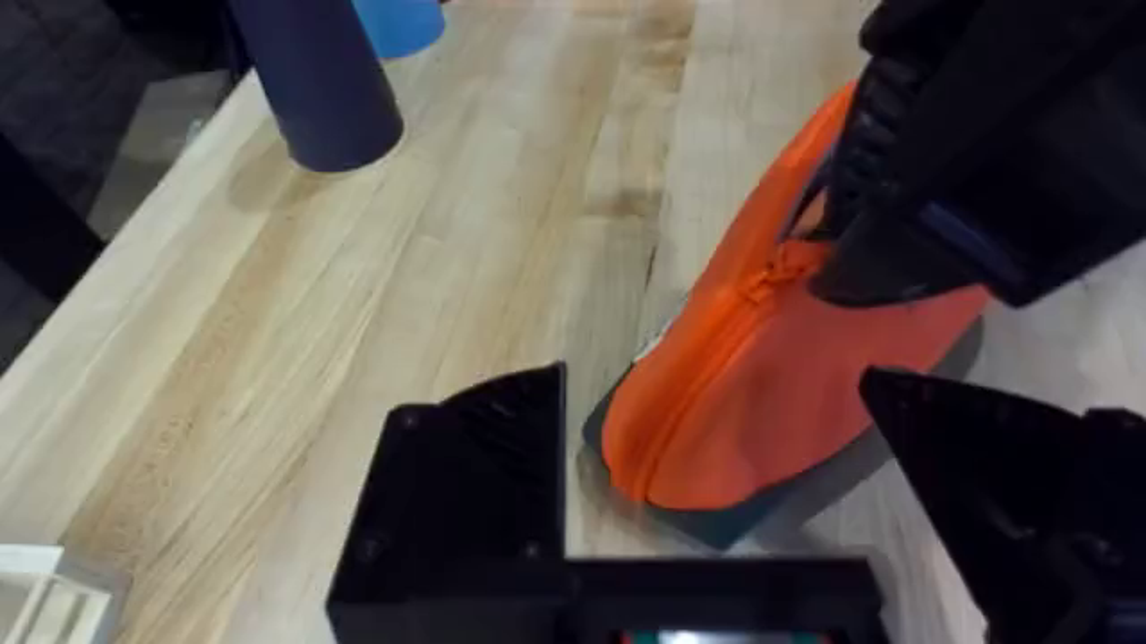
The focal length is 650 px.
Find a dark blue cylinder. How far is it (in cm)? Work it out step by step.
Pixel: (328, 90)
Edges: (267, 94), (372, 52)
Size in pixels = √((372 - 267)² + (94 - 52)²) = 113 px
True size ≈ 6.4 cm
Depth = focal length × true size / size in pixels = 650 × 6.4 / 113 = 36.8 cm
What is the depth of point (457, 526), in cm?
12.6
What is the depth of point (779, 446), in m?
0.233
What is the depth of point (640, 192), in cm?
37.9
